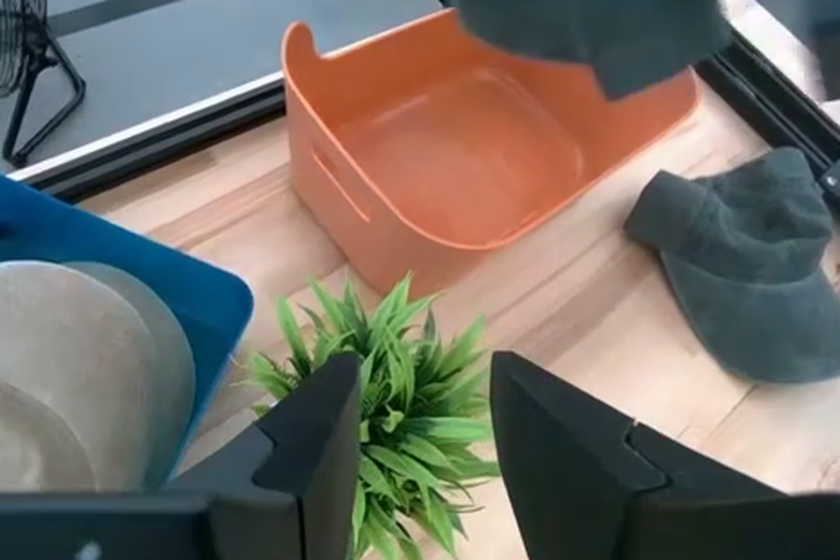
Pointing the fingers straight at the small plant at <380, 400> calls for a shift of 0.8 centimeters to the left and 7.8 centimeters down.
Along the gripper's pointing direction, the small plant at <380, 400> lies ahead of the fingertips by 12.3 centimeters.
